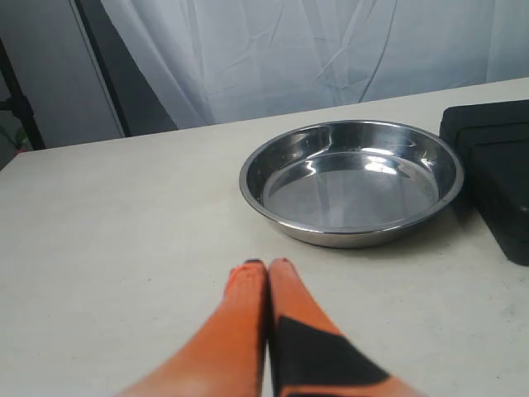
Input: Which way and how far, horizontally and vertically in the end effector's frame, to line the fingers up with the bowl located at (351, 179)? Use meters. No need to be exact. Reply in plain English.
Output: The in-plane displacement from the gripper axis to the bowl located at (351, 179) amounts to 0.11 m right and 0.10 m down.
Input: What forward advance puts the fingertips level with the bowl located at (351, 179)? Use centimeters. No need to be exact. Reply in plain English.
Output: Counting only the direction the gripper points, the bowl located at (351, 179) is ahead of the jaw tips by 36 cm.
